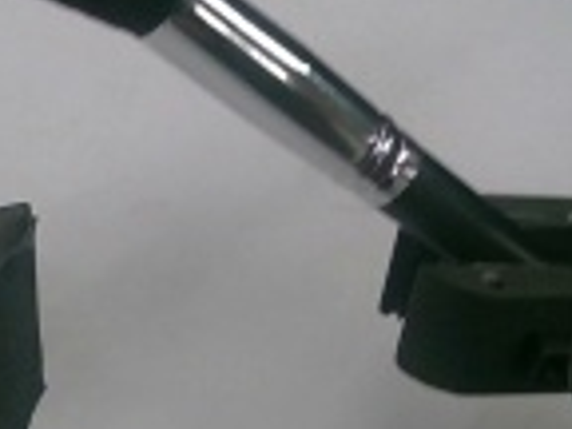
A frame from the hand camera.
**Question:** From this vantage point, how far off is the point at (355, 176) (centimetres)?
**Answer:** roughly 13.3 cm

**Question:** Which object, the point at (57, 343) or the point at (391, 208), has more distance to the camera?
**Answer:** the point at (57, 343)

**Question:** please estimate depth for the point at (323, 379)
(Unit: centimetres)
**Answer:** roughly 24.3 cm

